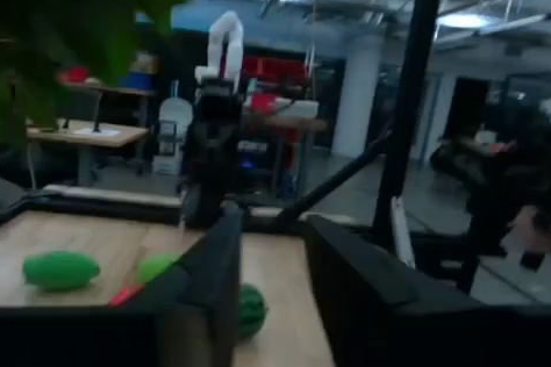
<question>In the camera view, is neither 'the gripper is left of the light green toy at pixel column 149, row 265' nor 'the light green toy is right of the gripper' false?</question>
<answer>no</answer>
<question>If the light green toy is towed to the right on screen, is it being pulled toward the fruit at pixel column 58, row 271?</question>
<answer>no</answer>
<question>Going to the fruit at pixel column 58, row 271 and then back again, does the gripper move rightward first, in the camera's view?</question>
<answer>no</answer>
